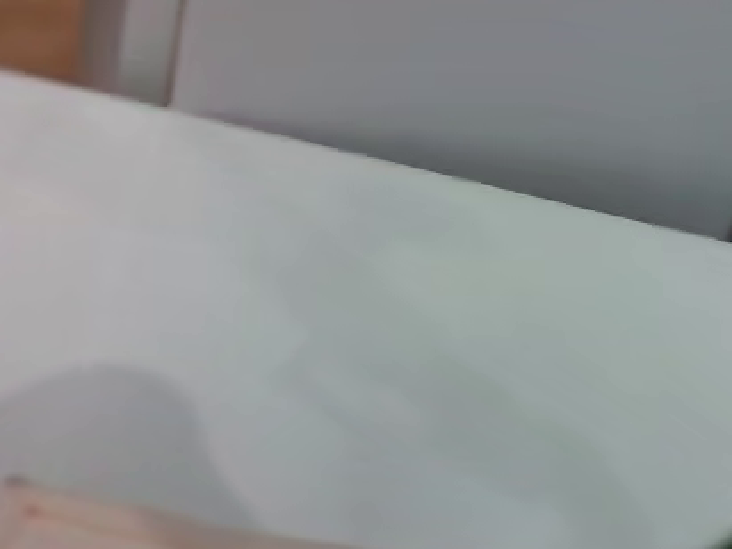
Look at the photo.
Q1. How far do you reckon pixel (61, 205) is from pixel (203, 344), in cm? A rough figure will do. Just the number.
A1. 12

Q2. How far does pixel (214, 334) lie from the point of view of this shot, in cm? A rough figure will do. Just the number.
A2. 47

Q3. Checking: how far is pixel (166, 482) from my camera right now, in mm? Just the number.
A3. 387

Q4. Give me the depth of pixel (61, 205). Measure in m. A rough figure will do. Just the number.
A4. 0.53

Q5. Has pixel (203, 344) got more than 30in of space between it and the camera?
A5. no

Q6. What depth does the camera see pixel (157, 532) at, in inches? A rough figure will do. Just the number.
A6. 14

